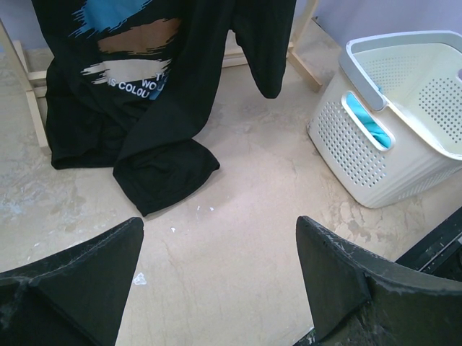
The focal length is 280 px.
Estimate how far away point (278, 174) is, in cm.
53.6
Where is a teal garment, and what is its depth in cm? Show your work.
Location: (354, 104)
Edges: (346, 96), (389, 146)
Span in the image = √((389 − 346)² + (146 − 96)²) = 66 px
Actual span ≈ 11.0 cm
Depth = focal length × actual span ÷ span in the image = 280 × 11.0 ÷ 66 = 46.7 cm
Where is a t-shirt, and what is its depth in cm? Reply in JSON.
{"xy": [133, 72], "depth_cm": 45.4}
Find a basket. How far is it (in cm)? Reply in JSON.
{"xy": [403, 76], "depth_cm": 65.6}
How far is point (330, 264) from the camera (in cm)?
9.7
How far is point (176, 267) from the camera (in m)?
0.405
